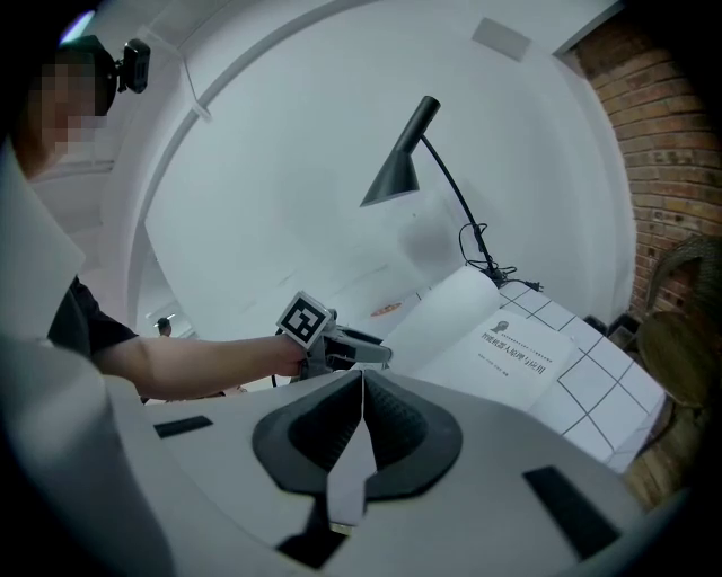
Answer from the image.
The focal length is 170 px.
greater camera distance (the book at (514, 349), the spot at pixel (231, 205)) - The spot at pixel (231, 205)
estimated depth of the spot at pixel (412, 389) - 7.8 centimeters
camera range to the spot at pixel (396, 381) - 8.9 centimeters
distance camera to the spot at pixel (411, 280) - 62.2 centimeters
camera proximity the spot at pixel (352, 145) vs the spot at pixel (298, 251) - The spot at pixel (352, 145)
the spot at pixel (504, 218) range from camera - 49.4 centimeters
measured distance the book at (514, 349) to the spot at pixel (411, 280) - 43.1 centimeters
